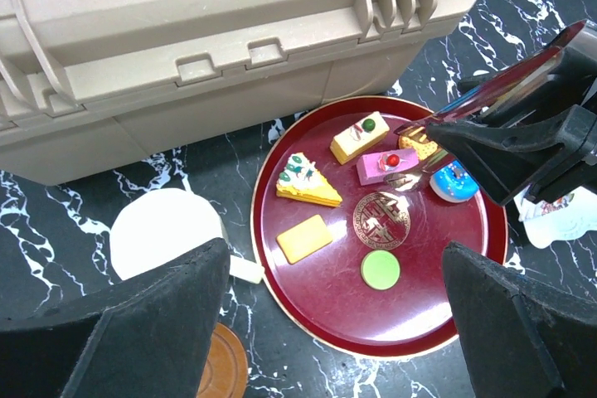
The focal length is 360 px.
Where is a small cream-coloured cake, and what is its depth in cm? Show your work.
Location: (367, 132)
Edge pixels: (334, 154), (385, 120)
Apparent size = sqrt((385 - 334)^2 + (154 - 120)^2) = 61 px
Physical size ≈ 7.2 cm
Depth = focal length * physical size / apparent size = 360 * 7.2 / 61 = 42.5 cm
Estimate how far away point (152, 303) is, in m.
0.089
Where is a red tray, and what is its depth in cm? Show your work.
Location: (389, 323)
Edge pixels: (293, 125), (452, 338)
Apparent size = sqrt((452 - 293)^2 + (338 - 125)^2) = 266 px
Physical size ≈ 29.8 cm
Depth = focal length * physical size / apparent size = 360 * 29.8 / 266 = 40.3 cm
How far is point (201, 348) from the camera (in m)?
0.120
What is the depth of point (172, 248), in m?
0.277
